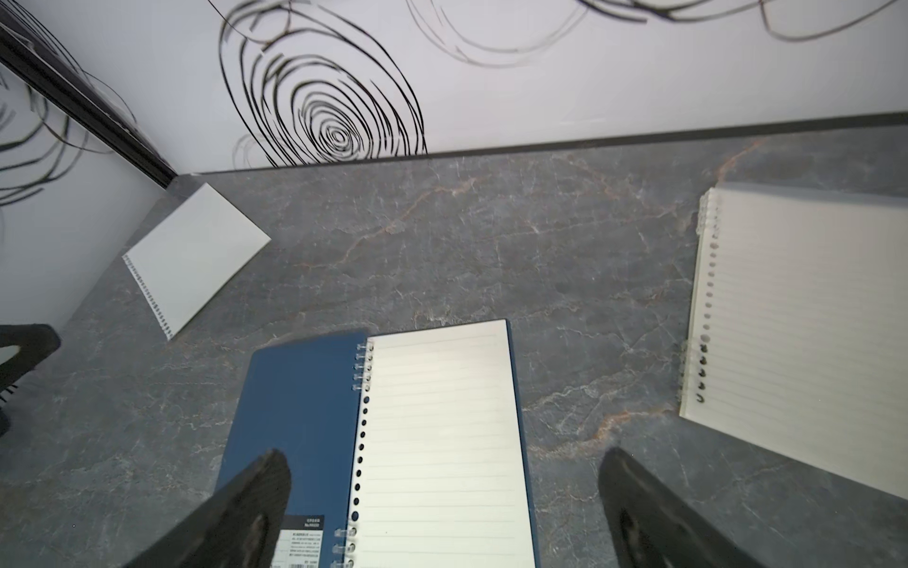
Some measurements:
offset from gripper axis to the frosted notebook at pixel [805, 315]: 271 mm to the right, 39 mm down
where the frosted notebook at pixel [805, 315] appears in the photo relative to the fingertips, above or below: above
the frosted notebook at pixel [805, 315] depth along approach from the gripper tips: 143 mm
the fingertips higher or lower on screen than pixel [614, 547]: higher
